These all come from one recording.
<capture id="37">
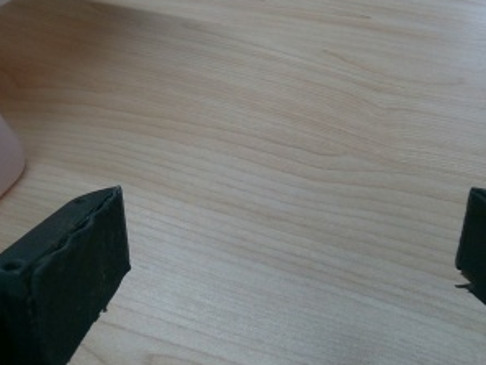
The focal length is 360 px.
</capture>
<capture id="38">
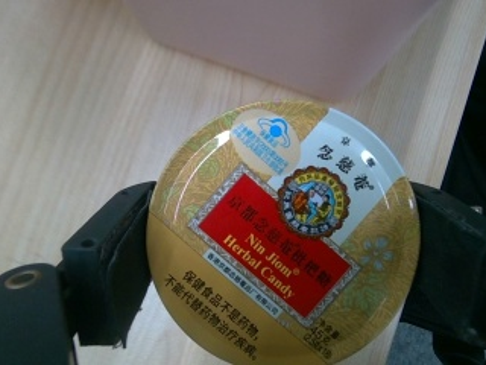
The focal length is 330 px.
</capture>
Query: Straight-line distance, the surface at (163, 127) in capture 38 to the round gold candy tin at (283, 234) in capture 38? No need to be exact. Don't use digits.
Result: Fifteen centimetres.
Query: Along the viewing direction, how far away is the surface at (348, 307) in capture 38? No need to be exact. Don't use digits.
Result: Eight centimetres.
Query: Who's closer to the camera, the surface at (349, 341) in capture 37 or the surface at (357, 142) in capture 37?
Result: The surface at (349, 341) in capture 37.
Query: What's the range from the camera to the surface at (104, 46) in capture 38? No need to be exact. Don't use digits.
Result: Twenty-one centimetres.
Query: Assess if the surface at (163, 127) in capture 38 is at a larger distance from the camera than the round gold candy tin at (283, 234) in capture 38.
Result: Yes.
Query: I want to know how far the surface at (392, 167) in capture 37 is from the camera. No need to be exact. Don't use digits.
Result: Twenty centimetres.
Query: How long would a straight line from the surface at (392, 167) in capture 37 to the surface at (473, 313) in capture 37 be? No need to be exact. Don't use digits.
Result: Eight centimetres.
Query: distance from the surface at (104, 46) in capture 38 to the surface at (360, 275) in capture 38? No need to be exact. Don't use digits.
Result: Twenty-one centimetres.
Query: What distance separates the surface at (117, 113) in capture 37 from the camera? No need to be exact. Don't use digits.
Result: Twenty-three centimetres.
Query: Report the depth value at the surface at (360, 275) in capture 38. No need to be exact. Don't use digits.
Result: Eight centimetres.
